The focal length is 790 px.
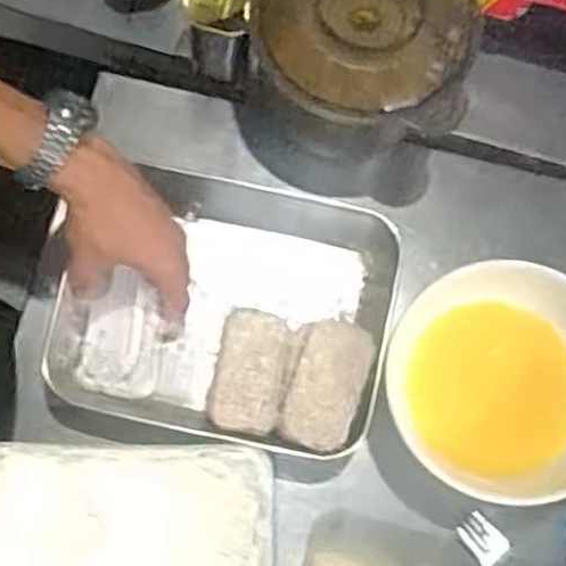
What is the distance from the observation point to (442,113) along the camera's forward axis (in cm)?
61.6

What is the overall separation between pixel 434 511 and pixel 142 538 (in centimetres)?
22.8

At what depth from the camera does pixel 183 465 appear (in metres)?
0.58

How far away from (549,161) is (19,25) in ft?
1.64

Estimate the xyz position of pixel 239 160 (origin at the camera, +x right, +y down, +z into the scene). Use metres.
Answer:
(-0.039, -0.109, 0.718)

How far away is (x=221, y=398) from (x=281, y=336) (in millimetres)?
66

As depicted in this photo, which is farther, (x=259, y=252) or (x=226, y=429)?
(x=259, y=252)

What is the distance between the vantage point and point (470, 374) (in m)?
0.62

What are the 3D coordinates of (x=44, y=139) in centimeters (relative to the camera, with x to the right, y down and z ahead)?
(-15.0, -9.0, 49.6)

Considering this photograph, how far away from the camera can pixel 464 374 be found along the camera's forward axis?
0.62 metres

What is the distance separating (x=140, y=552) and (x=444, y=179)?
0.41m

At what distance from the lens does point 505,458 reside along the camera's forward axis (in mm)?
608

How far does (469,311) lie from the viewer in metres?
0.62

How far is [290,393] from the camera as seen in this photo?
59.6 cm

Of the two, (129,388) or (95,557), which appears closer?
(95,557)

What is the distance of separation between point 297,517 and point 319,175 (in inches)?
11.65

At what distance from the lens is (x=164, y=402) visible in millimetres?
633

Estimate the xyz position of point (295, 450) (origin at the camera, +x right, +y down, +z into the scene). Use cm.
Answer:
(0.9, 12.5, 58.6)

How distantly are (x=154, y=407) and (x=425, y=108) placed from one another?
0.31m

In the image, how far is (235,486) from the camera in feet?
1.90
